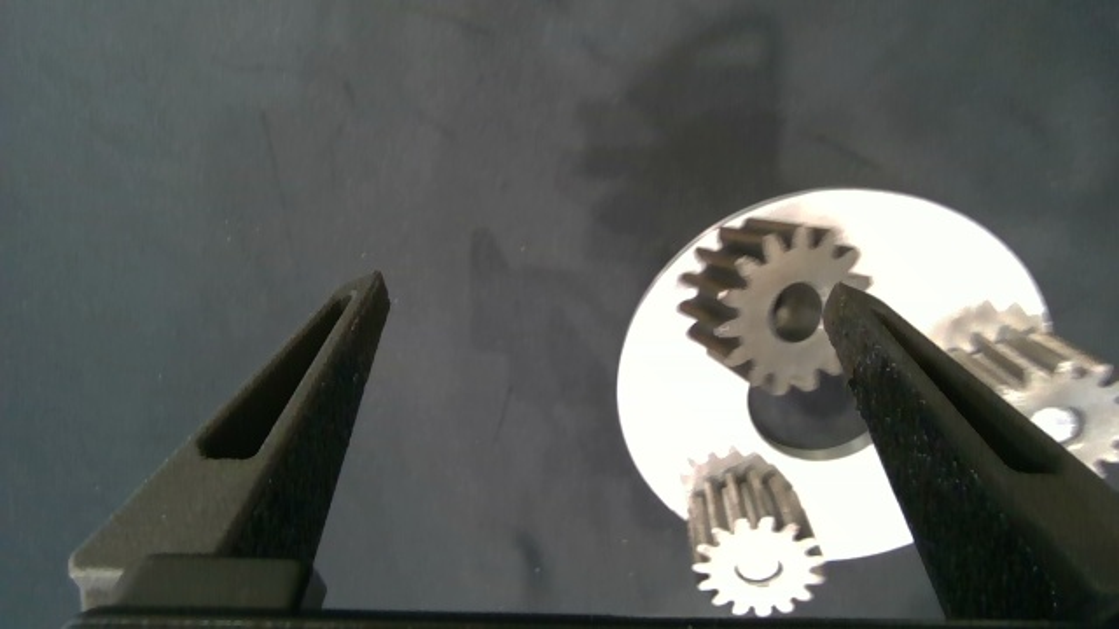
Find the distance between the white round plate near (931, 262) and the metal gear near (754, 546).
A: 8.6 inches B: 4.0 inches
B

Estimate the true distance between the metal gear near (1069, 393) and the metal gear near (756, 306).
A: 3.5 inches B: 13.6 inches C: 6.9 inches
A

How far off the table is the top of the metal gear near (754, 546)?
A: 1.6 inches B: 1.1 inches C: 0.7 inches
A

